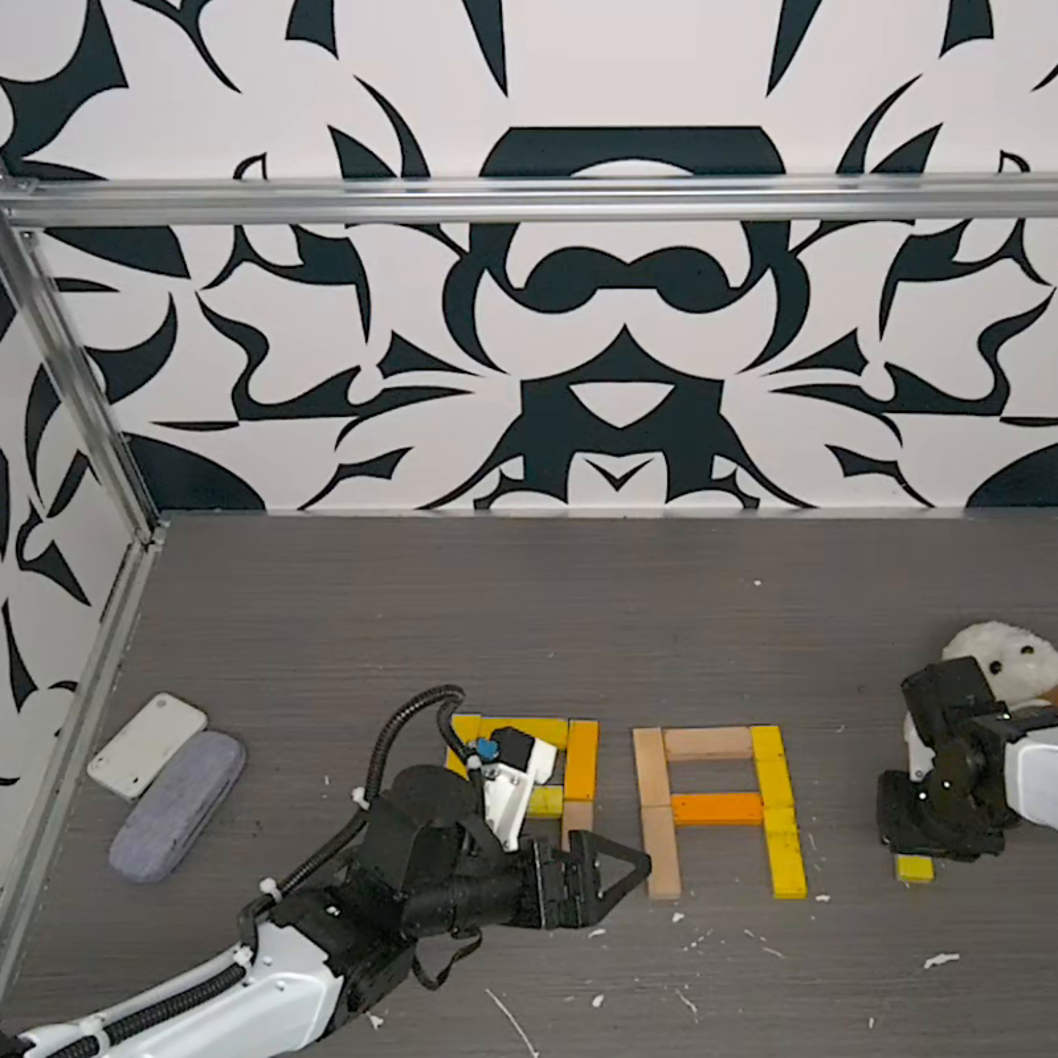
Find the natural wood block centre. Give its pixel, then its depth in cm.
(652, 740), 101.6 cm
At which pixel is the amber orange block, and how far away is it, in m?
(583, 742), 1.024 m
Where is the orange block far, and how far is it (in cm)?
(744, 809), 97.1 cm
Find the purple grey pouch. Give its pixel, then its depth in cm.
(183, 805), 94.6 cm
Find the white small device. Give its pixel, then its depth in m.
(152, 739), 1.002 m
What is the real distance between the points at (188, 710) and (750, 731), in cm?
57.6
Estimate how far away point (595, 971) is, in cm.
89.0
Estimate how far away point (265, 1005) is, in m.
0.556
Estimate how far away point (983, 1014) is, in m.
0.862
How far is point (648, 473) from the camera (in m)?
1.232
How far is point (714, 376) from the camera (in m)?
1.132
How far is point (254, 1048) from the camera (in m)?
0.548
